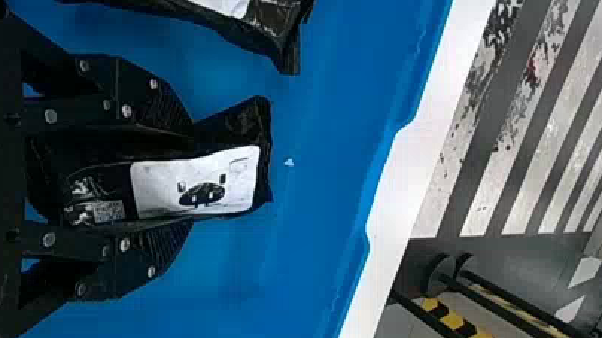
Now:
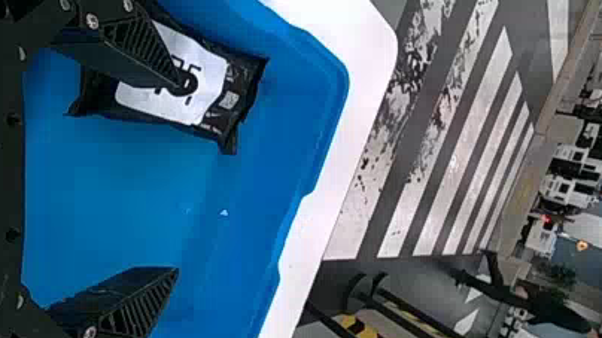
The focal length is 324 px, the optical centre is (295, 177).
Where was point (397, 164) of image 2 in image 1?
[480, 131]
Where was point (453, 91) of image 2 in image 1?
[552, 38]
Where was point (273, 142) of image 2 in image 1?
[351, 57]
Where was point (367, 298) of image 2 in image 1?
[449, 280]
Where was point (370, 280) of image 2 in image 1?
[453, 261]
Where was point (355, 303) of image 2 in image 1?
[436, 285]
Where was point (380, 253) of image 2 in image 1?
[464, 232]
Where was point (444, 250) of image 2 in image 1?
[541, 229]
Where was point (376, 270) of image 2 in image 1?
[459, 250]
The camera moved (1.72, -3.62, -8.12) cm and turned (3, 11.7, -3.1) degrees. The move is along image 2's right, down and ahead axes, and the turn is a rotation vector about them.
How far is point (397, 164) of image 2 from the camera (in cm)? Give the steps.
In image 1: (480, 131)
Lens distortion: small
Corrected for the turn = (480, 131) rotated by (-3, -11.7, 3.1) degrees = (401, 159)
Shift in y = 159 - 164 = -5 px, too small to triangulate
Depth by eye ≈ 224.2 cm
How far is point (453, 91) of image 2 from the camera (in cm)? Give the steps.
In image 1: (552, 38)
Lens distortion: small
Corrected for the turn = (552, 38) rotated by (-3, -11.7, 3.1) degrees = (460, 84)
Shift in x = 460 - 453 = 7 px, too small to triangulate
Depth by eye ≈ 253.2 cm
